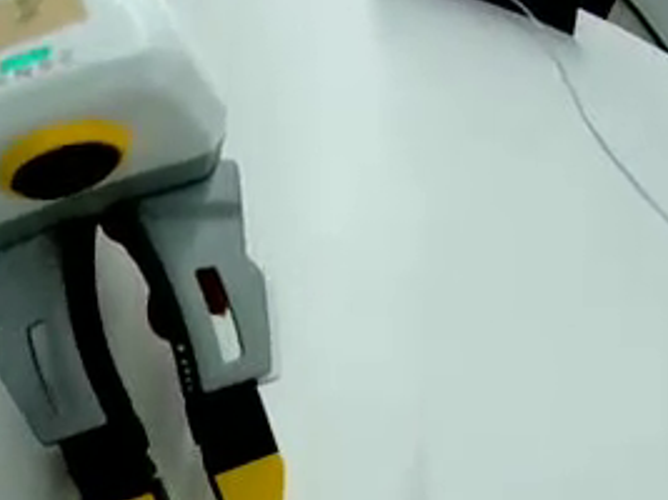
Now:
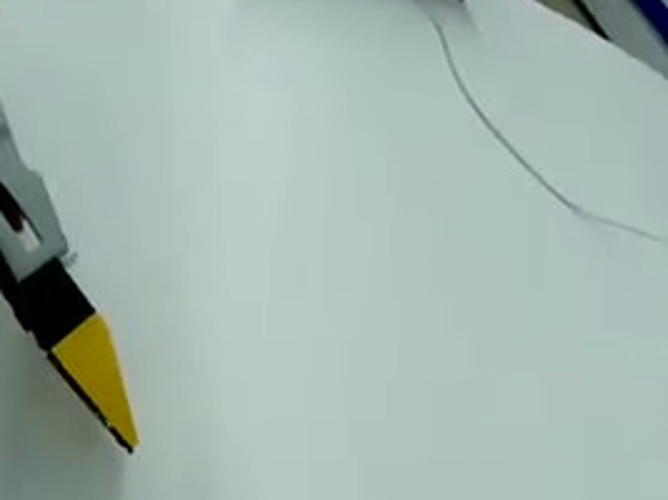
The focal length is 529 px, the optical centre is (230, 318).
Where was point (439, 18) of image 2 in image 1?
[556, 53]
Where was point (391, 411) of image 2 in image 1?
[565, 433]
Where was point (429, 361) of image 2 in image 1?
[591, 386]
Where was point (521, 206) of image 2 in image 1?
[649, 239]
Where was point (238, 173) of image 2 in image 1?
[416, 207]
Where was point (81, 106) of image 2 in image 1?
[254, 134]
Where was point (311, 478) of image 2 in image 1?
[504, 497]
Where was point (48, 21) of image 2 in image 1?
[201, 47]
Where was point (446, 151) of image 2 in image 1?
[584, 186]
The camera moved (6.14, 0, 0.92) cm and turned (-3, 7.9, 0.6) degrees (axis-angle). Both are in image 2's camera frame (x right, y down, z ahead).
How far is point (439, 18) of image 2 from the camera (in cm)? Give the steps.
Same point in image 1: (556, 53)
Lens distortion: too large to triangulate
Depth ≈ 41.8 cm
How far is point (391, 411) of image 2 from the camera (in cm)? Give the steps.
Same point in image 1: (565, 433)
Lens distortion: too large to triangulate
Depth ≈ 24.1 cm
